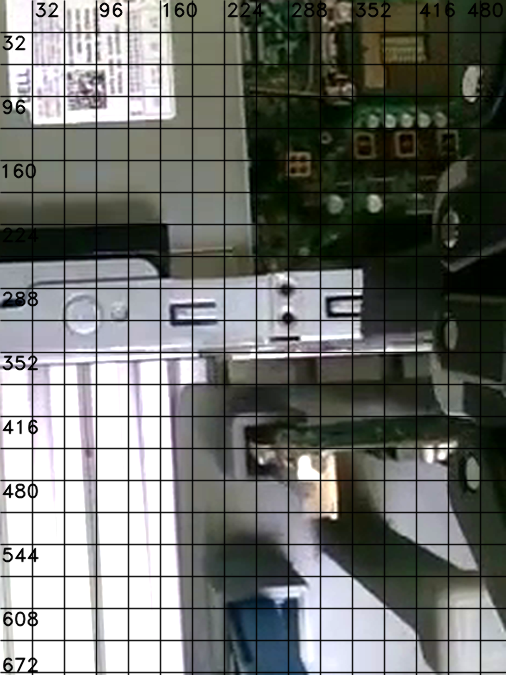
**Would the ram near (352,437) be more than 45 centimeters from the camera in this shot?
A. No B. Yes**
A

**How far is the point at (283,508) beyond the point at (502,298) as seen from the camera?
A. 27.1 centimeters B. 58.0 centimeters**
A

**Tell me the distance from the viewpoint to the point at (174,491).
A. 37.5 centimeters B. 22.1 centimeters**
A

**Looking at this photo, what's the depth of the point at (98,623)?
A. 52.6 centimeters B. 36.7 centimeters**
B

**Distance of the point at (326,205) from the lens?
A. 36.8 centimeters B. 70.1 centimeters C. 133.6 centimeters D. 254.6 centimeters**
A

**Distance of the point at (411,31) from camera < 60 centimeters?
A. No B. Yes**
B

